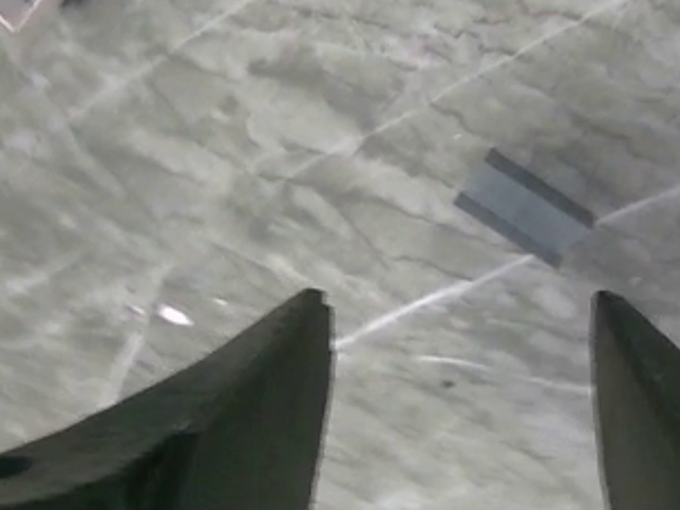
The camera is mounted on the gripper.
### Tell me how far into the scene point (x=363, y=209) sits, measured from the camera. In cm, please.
19 cm.

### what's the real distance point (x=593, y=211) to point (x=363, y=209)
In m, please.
0.05 m.

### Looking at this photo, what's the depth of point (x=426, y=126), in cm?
18 cm.

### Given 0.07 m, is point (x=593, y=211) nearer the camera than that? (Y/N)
N.

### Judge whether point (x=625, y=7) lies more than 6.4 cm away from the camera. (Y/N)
Y.

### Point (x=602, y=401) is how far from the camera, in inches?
5 in.

